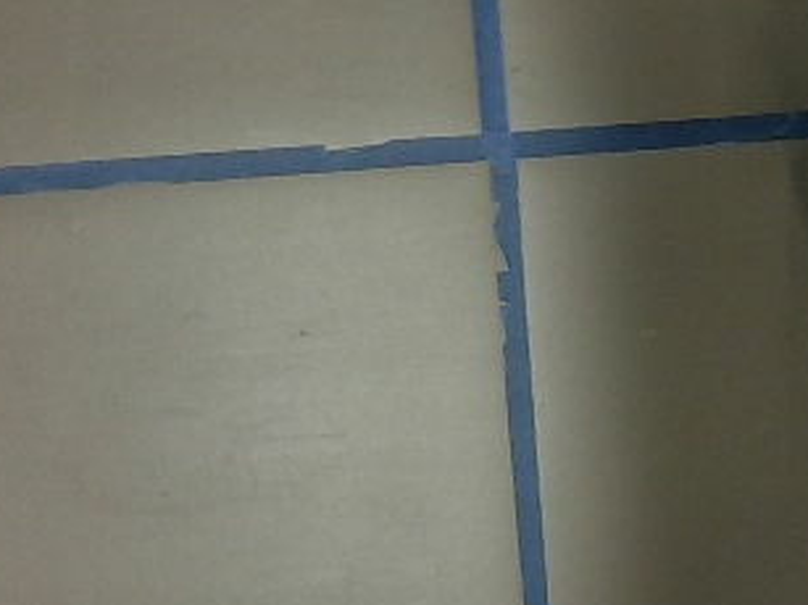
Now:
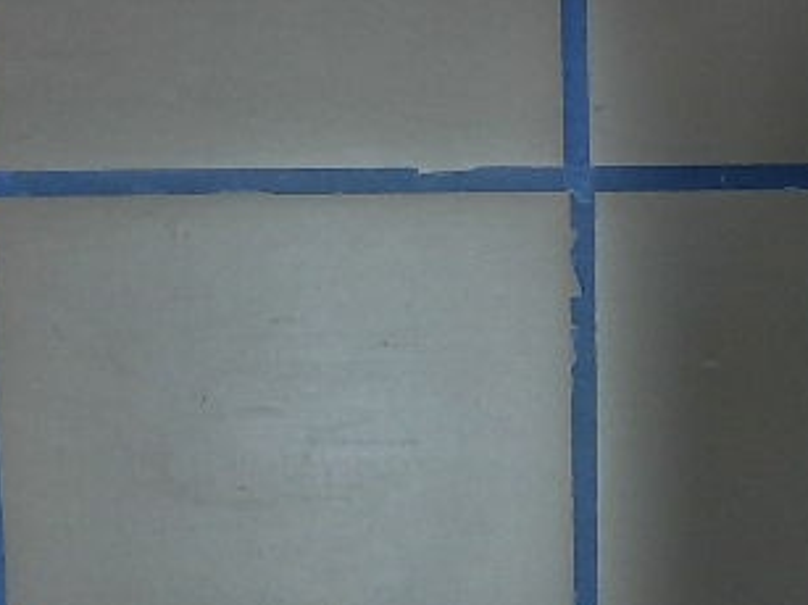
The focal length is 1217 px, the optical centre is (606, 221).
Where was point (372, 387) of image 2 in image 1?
[295, 380]
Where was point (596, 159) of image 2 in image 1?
[515, 124]
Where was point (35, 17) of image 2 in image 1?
out of view
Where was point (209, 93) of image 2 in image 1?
[93, 78]
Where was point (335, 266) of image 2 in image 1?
[245, 255]
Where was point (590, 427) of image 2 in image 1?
[529, 407]
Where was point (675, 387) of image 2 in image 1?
[615, 360]
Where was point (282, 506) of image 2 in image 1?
[211, 509]
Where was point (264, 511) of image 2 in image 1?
[192, 516]
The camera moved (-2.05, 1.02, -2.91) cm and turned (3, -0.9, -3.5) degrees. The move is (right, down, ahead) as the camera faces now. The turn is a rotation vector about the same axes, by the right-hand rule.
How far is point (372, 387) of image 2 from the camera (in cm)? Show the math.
Match in image 1: (295, 380)
Lens distortion: small
With the camera's turn undone = (295, 380) rotated by (-3, 0.9, 3.5) degrees = (302, 426)
Disparity in x = 302 - 372 = -70 px
Pixels from centre = 302 - 606 = -304 px
Depth = (focal length * move right - pixels from centre * move ahead) / disparity = (1217 * (-2.05) - (-304) * (-2.91)) / (-70) = (-2494.85 - 884.64) / (-70) = -3379.49 / (-70) = 48.3 cm
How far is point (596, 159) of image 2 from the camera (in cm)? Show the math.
Match in image 1: (515, 124)
Lens distortion: small
With the camera's turn undone = (515, 124) rotated by (-3, 0.9, 3.5) degrees = (539, 183)
Disparity in x = 539 - 596 = -57 px
Pixels from centre = 539 - 606 = -67 px
Depth = (focal length * move right - pixels from centre * move ahead) / disparity = (1217 * (-2.05) - (-67) * (-2.91)) / (-57) = (-2494.85 - 194.97) / (-57) = -2689.82 / (-57) = 47.2 cm
